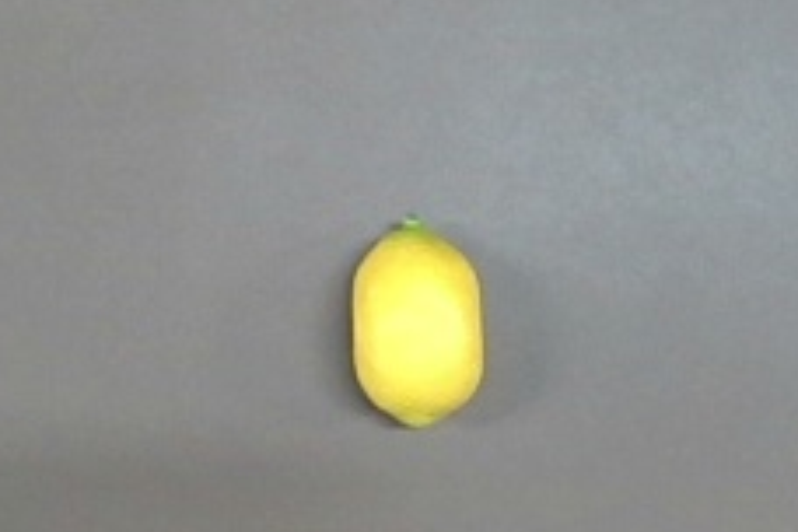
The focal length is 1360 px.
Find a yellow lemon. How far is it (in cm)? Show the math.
Pixel: (414, 278)
Edge pixels: (418, 222), (418, 425)
Apparent size = 425 − 222 = 203 px
Real size ≈ 9.0 cm
Distance from the camera = focal length × real size ÷ apparent size = 1360 × 9.0 ÷ 203 = 60.3 cm
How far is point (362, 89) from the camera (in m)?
0.626
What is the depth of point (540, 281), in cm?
63.7
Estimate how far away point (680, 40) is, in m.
0.626
